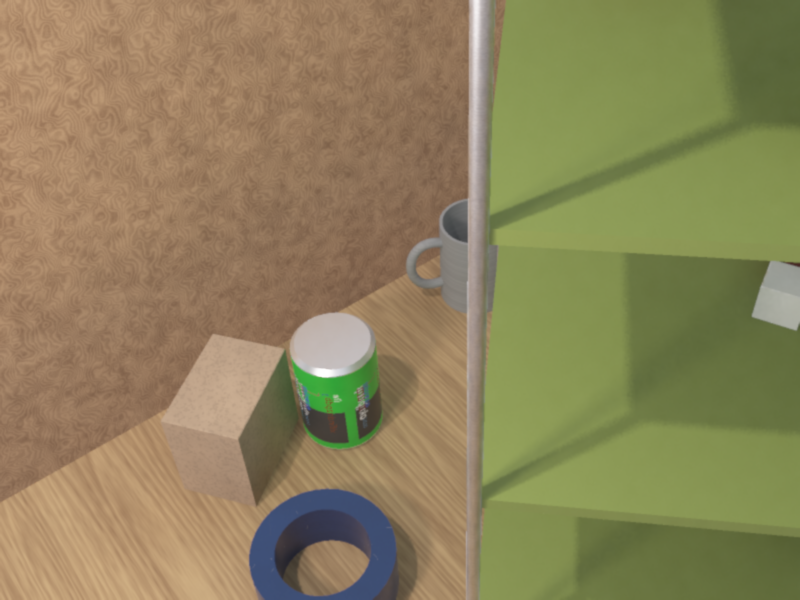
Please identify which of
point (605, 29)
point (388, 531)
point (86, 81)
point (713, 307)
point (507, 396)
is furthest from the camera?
point (86, 81)

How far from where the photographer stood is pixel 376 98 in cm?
111.2

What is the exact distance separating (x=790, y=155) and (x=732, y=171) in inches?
1.23

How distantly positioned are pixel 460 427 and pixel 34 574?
0.39m

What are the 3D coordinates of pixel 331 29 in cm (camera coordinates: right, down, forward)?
(-7.1, -28.1, 101.6)

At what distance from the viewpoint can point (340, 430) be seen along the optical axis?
86.5 cm

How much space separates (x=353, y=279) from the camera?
1.27 metres

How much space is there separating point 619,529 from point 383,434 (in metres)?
0.23

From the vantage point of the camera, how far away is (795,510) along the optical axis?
57.0 cm

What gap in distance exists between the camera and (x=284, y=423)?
2.889 feet

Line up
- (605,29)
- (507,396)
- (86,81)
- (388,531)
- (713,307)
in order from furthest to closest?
1. (86,81)
2. (388,531)
3. (713,307)
4. (507,396)
5. (605,29)

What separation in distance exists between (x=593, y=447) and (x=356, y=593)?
23.9cm

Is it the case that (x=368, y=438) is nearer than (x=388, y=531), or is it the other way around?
(x=388, y=531)

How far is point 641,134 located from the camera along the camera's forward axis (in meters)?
0.47

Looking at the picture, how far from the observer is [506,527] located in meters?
0.81

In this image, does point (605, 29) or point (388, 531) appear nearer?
point (605, 29)

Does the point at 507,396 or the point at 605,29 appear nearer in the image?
the point at 605,29

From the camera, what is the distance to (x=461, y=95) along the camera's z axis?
1.20 meters

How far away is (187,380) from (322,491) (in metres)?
0.15

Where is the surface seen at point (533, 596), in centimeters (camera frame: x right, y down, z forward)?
(10.5, 23.4, 77.0)

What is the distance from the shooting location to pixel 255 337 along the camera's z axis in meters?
1.21

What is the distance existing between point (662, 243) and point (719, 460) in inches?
8.90

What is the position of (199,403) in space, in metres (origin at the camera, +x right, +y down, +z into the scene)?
(-0.166, 0.086, 0.808)
